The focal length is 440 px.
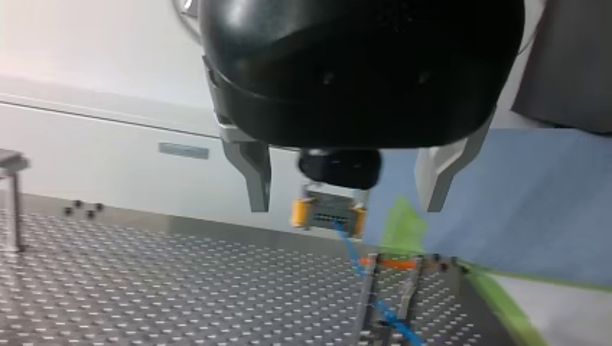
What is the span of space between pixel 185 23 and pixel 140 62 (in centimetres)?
16.8

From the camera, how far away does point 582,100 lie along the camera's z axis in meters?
1.088

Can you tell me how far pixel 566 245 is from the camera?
832mm

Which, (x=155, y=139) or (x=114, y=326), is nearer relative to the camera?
(x=114, y=326)

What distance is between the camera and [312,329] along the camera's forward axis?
44.0 cm

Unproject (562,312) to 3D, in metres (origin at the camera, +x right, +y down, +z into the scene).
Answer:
(0.329, 0.165, 0.577)

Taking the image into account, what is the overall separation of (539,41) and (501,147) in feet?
1.208

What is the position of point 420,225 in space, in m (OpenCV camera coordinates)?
(0.173, 0.061, 0.690)

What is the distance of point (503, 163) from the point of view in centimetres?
101.1

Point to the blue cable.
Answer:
[348,247]

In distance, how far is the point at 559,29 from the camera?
114.7cm

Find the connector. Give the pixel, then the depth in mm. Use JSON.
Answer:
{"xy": [328, 214], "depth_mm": 384}

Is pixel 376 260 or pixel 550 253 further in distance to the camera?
pixel 550 253

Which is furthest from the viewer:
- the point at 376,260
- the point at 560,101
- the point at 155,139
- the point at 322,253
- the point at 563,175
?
the point at 560,101

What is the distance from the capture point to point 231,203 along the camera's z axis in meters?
1.116

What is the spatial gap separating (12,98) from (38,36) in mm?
282

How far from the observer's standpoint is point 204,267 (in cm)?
52.0

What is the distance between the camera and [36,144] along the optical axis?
1.043m

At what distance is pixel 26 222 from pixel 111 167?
54.9cm
